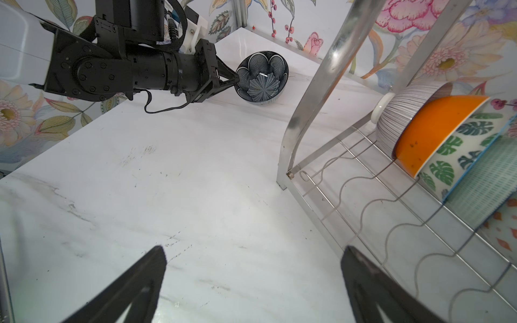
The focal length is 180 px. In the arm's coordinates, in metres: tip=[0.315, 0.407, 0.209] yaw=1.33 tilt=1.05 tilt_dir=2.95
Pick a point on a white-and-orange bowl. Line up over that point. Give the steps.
White-and-orange bowl: at (436, 134)
Going straight down, the gripper lands at: (259, 270)
Error right in the image ~ 0.215 m
Error up in the image ~ 0.123 m
Image right, in the arm's axes = (cos(yaw), sin(yaw)) = (cos(1.33), sin(1.33)) = (0.238, 0.971)
Image up, in the arm's axes = (-sin(yaw), cos(yaw)) = (-0.971, 0.238)
Move = error right * image right + error up * image up = 0.215 * (0.238, 0.971) + 0.123 * (-0.971, 0.238) = (-0.068, 0.238) m
Target = tip + move = (0.315, 0.407) + (-0.068, 0.238) = (0.247, 0.645) m
Distance to move = sqrt((-0.068)**2 + 0.238**2) = 0.248 m
Lined up already (within 0.02 m)? 0.248 >= 0.02, so no
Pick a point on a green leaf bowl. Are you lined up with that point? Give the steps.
Green leaf bowl: at (458, 148)
Going straight down, the gripper lands at: (259, 270)
Error right in the image ~ 0.230 m
Error up in the image ~ 0.104 m
Image right, in the arm's axes = (cos(yaw), sin(yaw)) = (cos(1.33), sin(1.33)) = (0.238, 0.971)
Image up, in the arm's axes = (-sin(yaw), cos(yaw)) = (-0.971, 0.238)
Move = error right * image right + error up * image up = 0.230 * (0.238, 0.971) + 0.104 * (-0.971, 0.238) = (-0.046, 0.248) m
Target = tip + move = (0.315, 0.407) + (-0.046, 0.248) = (0.269, 0.655) m
Distance to move = sqrt((-0.046)**2 + 0.248**2) = 0.252 m
Lined up (within 0.02 m)? 0.252 >= 0.02, so no
